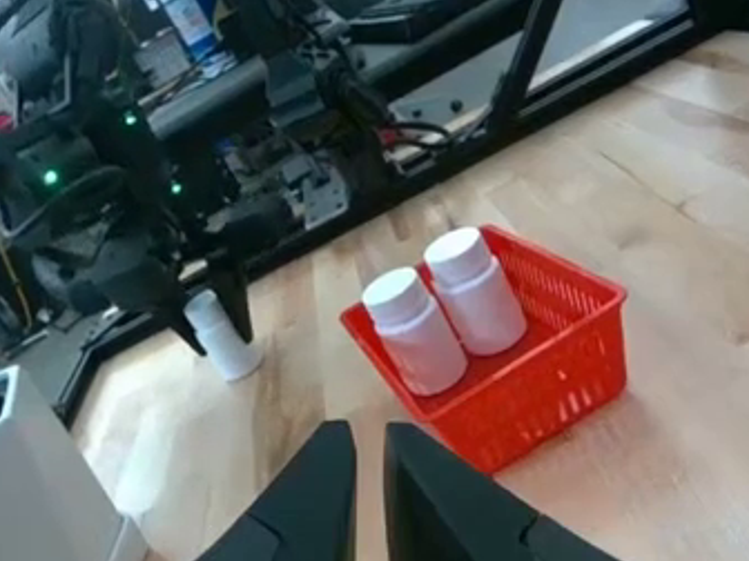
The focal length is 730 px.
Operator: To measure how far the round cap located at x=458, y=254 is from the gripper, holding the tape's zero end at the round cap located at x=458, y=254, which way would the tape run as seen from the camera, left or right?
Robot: left
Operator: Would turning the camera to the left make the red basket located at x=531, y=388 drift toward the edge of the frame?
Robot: yes
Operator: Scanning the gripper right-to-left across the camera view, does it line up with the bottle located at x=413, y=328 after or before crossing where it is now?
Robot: before
